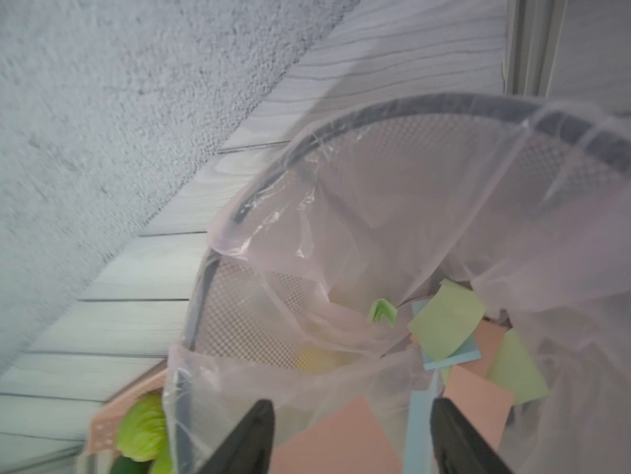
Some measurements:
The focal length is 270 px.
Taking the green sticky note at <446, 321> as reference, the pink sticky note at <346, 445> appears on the left side in the photo.
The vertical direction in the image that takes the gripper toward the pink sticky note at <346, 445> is down.
